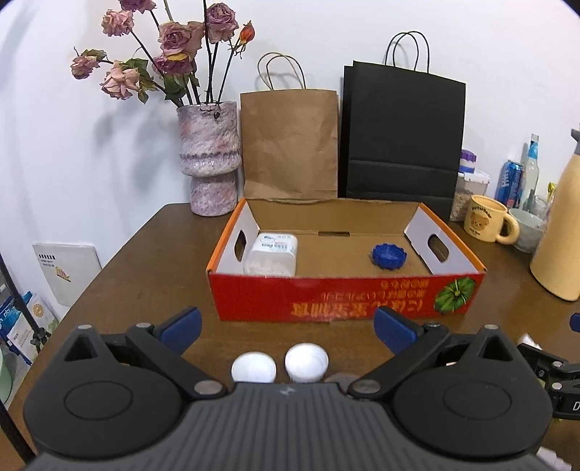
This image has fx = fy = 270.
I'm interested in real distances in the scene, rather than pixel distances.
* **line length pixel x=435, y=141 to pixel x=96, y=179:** 0.896 m
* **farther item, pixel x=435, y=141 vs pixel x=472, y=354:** pixel x=435, y=141
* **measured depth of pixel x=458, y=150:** 0.473 m
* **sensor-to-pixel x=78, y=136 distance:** 0.580 m
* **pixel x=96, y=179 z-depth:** 0.648 m
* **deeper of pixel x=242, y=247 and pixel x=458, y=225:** pixel x=458, y=225
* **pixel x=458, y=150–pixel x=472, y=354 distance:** 0.560 m
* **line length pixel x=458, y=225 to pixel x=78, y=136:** 1.064 m
